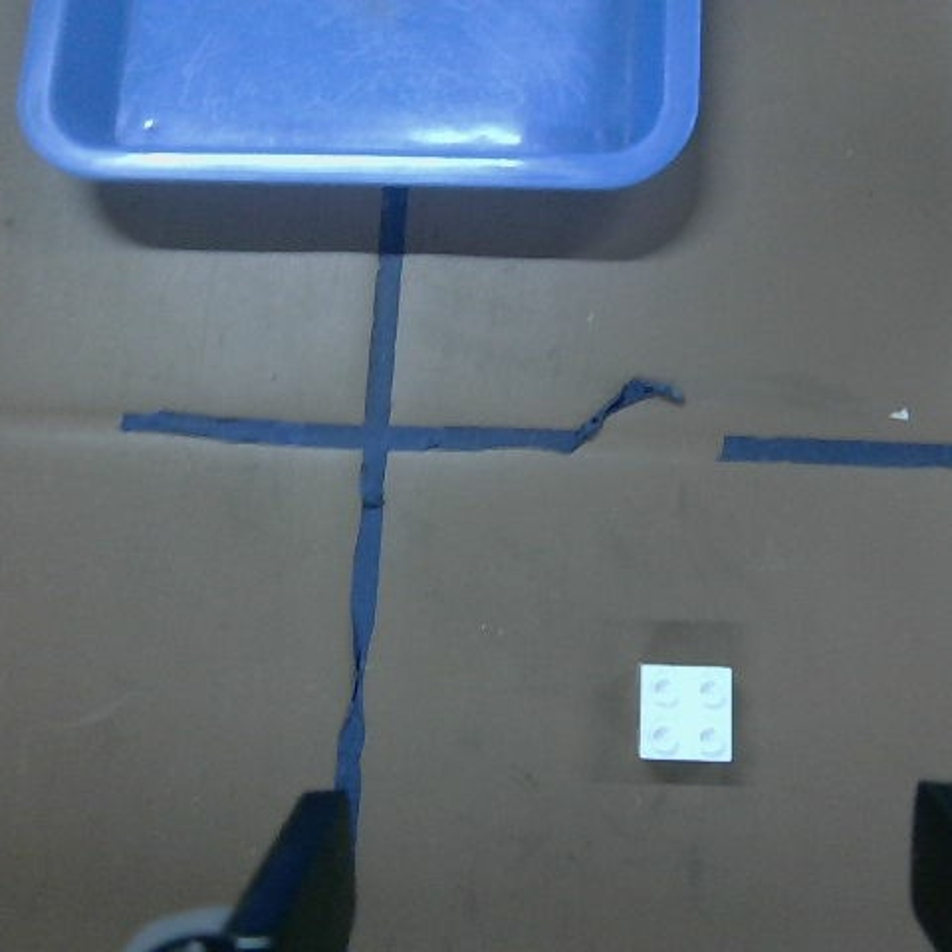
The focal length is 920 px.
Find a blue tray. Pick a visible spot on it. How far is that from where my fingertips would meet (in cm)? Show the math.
Where the fingertips would meet: at (627, 808), depth ≈ 16.0 cm
Blue tray: at (526, 94), depth ≈ 38.2 cm
Forward = object depth - fingertip depth = 38.2 - 16.0 = 22.2 cm
Right of the fingertips ≈ -2.5 cm
Down from the fingertips ≈ -21.6 cm
Distance = √(forward² + right² + down²) = √(22.2² + (-2.5)² + (-21.6)²) = 31.1 cm
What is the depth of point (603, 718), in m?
0.338
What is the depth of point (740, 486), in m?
0.351
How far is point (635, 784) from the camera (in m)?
0.334
